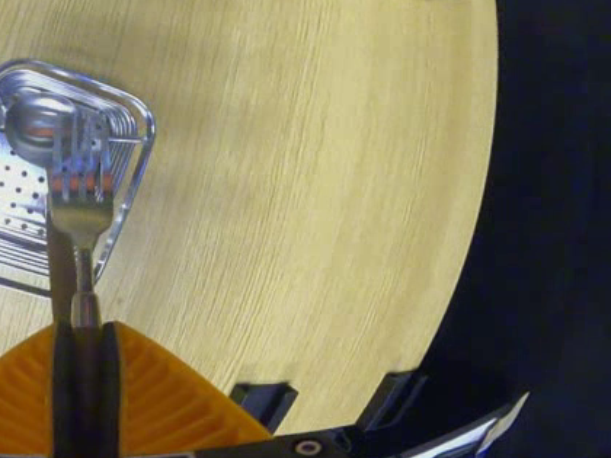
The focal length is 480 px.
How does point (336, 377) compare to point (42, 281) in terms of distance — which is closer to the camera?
point (42, 281)

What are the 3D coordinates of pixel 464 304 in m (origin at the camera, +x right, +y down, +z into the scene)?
(0.176, 0.095, 0.481)

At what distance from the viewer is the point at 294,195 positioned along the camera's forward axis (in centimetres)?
34.2

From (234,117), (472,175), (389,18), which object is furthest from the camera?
(472,175)

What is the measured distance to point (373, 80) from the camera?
1.194 ft

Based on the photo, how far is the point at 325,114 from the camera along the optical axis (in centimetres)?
34.4

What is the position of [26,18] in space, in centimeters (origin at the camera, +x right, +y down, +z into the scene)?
(-15.8, -14.4, 22.0)

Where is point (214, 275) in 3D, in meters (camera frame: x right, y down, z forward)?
(-0.060, 0.036, 0.322)

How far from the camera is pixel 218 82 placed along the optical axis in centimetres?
29.5

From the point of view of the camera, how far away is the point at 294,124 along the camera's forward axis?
13.05 inches

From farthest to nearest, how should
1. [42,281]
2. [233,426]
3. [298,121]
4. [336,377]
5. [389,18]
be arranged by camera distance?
[336,377]
[389,18]
[298,121]
[42,281]
[233,426]

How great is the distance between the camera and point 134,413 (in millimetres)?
98

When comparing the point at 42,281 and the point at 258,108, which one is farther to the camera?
the point at 258,108

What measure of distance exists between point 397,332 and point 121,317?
255 millimetres

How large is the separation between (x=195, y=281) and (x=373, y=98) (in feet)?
0.678

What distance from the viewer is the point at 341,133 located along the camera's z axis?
0.354 m

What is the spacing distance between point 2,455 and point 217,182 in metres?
0.258

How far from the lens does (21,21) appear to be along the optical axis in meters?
0.219

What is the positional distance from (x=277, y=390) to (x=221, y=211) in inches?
6.87

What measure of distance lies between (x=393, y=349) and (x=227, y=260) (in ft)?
0.698

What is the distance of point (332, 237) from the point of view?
368 mm

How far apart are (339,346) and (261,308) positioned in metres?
0.096

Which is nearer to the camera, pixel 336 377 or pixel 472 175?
pixel 336 377
